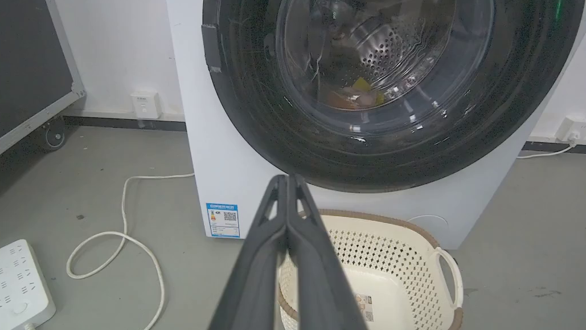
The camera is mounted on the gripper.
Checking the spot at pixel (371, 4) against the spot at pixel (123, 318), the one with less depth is the spot at pixel (371, 4).
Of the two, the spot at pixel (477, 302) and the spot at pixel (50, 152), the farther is the spot at pixel (50, 152).
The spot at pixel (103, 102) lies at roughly one hundred eight centimetres from the camera.
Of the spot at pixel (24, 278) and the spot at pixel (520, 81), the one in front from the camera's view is the spot at pixel (520, 81).
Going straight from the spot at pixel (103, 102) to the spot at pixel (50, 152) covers twenty-six centimetres.
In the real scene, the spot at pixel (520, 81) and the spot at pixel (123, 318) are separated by eighty centimetres, point to point.
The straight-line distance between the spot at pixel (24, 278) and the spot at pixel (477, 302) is ninety-seven centimetres.
